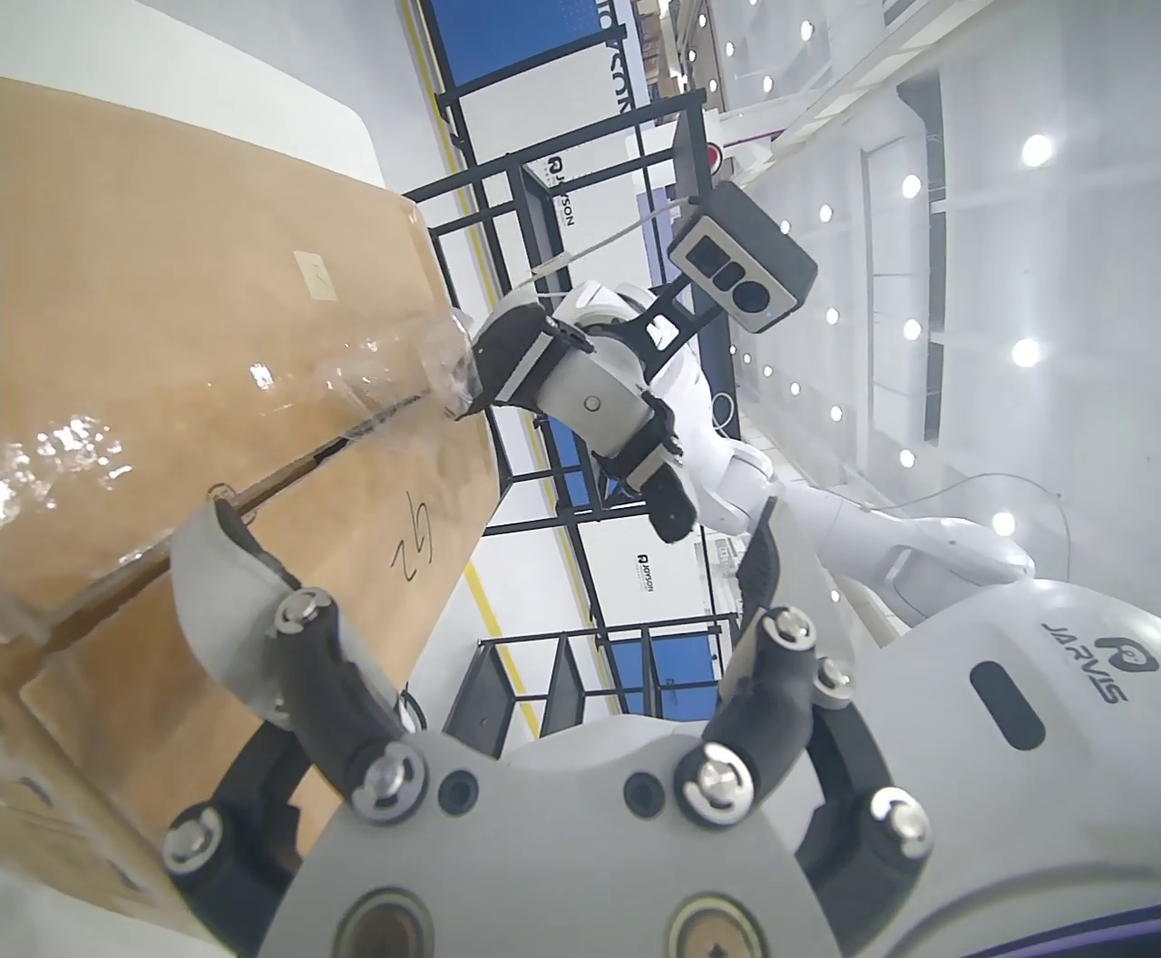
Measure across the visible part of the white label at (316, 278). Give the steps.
Real span ≈ 2.2 cm
Edge pixels: (306, 252), (326, 301)
Span in pixels = √((326 − 306)² + (301 − 252)²) = 53 px
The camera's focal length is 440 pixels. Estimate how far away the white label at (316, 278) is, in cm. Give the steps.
Depth = focal length × real span ÷ span in pixels = 440 × 2.2 ÷ 53 = 18.3 cm
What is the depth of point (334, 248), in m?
0.202
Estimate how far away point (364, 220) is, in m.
0.230
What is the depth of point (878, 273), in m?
4.333
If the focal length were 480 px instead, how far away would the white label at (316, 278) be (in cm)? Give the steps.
Depth = focal length × real span ÷ span in pixels = 480 × 2.2 ÷ 53 = 19.9 cm
